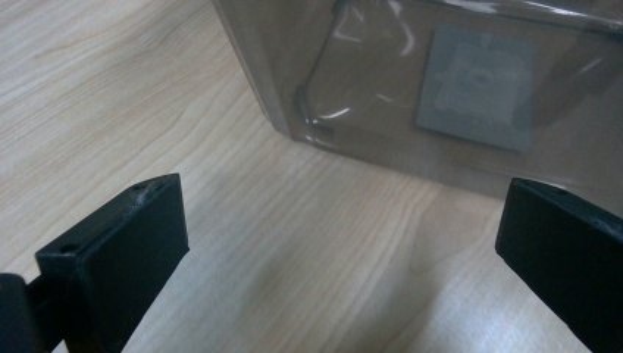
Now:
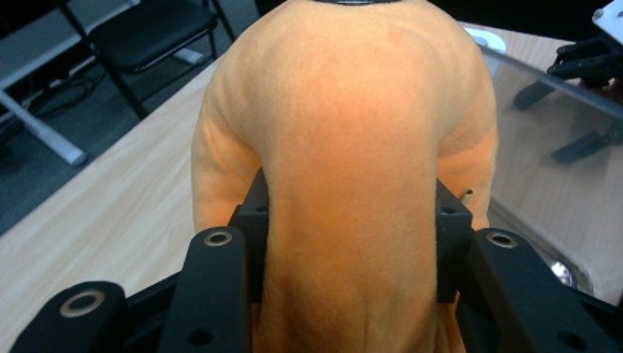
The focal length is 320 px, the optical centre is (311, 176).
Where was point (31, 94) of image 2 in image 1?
out of view
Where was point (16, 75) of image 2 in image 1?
out of view
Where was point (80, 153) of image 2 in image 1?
out of view
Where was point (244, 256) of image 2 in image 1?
on the gripper
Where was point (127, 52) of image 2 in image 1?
out of view
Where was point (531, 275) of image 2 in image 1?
on the gripper
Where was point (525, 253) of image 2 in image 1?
on the gripper
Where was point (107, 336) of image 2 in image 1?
on the gripper
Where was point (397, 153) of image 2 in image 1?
out of view
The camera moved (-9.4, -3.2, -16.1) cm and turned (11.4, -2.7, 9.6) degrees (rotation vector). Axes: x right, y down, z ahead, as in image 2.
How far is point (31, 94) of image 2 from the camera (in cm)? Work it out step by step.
Same point in image 1: out of view, so can't triangulate
Depth by eye ≈ 181.1 cm
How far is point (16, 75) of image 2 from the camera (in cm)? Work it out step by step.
Same point in image 1: out of view, so can't triangulate
Depth by eye ≈ 177.0 cm
